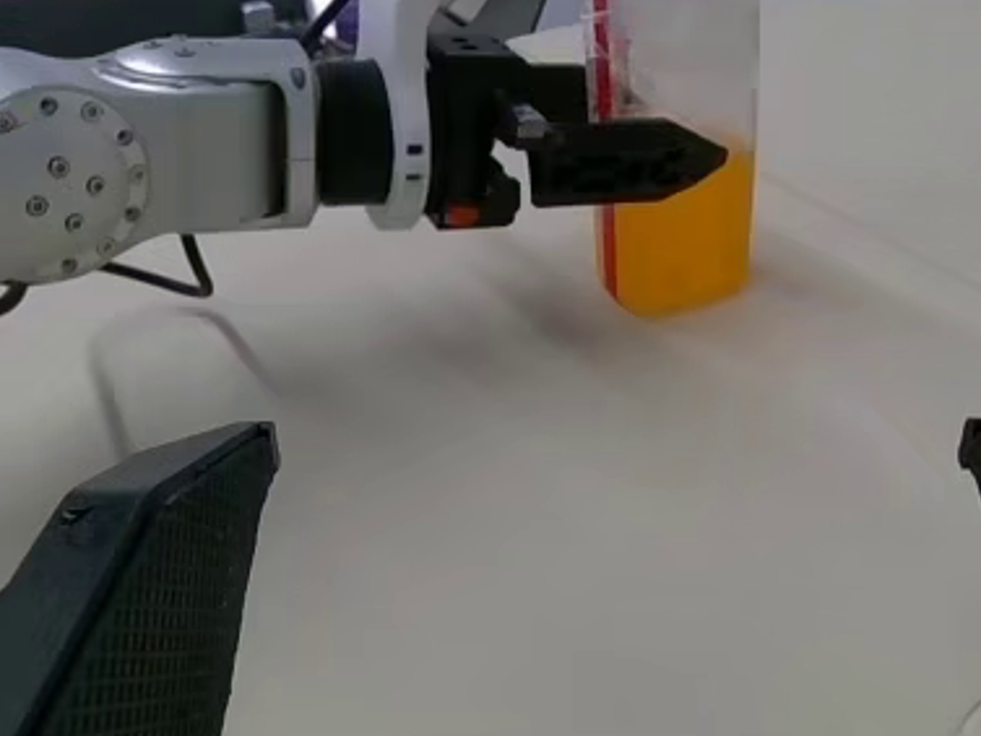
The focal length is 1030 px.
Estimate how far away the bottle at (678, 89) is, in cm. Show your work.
Real span: about 5.9 cm
Opposite edges: (589, 89), (755, 89)
Apparent span = 755 - 589 = 166 px
Depth = focal length * real span / apparent span = 1030 * 5.9 / 166 = 36.6 cm
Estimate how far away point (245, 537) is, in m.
0.09
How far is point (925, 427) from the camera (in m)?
0.32
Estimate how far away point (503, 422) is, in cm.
34.6
